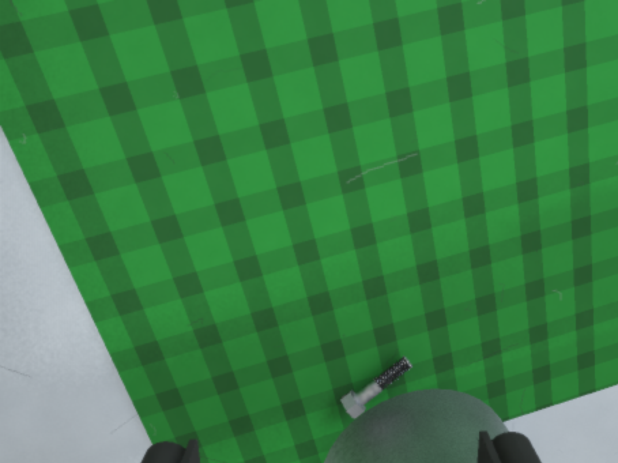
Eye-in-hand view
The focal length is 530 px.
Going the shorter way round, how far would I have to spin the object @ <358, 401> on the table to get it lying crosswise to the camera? ~39 deg
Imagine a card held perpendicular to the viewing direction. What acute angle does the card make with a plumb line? ~70 deg
